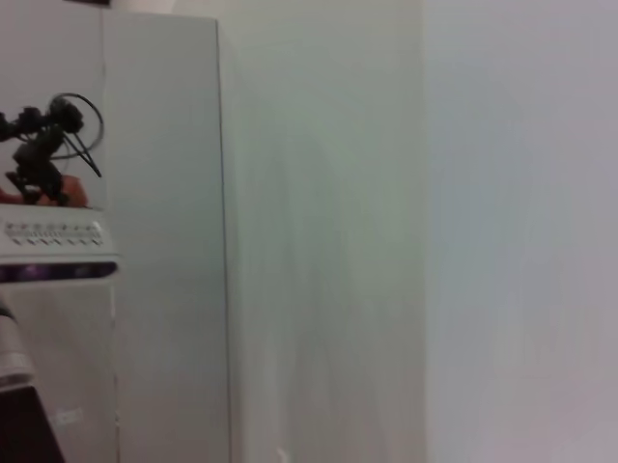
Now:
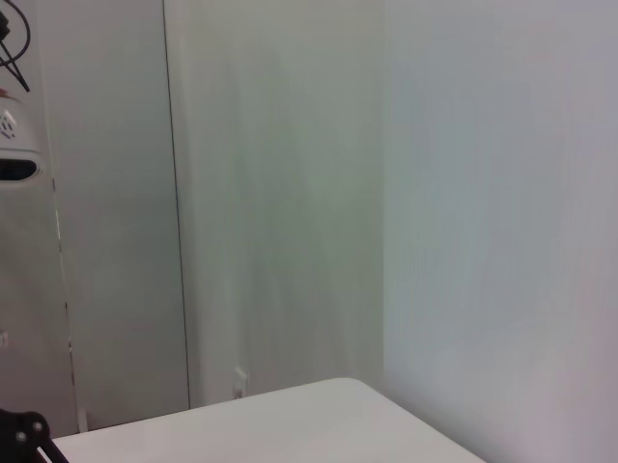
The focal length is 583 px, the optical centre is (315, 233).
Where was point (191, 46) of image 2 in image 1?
[246, 137]
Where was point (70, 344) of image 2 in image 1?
[118, 419]
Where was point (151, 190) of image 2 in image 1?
[202, 269]
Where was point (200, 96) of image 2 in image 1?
[252, 183]
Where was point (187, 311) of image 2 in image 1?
[231, 389]
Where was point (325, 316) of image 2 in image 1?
[368, 404]
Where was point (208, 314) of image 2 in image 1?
[251, 394]
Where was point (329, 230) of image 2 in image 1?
[373, 317]
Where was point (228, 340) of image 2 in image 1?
[270, 421]
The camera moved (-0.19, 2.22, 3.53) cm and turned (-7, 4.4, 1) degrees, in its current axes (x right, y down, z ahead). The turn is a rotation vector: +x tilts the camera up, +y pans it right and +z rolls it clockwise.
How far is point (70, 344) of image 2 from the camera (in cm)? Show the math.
Same point in image 1: (118, 419)
Lens distortion: small
With the camera's turn undone = (118, 419) rotated by (7, -4.4, -1) degrees = (76, 351)
Parallax in y = 351 - 344 = 7 px, too small to triangulate
Depth ~ 154.0 cm
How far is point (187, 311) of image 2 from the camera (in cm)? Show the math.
Same point in image 1: (231, 389)
Lens distortion: small
With the camera's turn undone = (231, 389) rotated by (7, -4.4, -1) degrees = (189, 318)
Parallax in y = 318 - 311 = 7 px, too small to triangulate
Depth ~ 158.9 cm
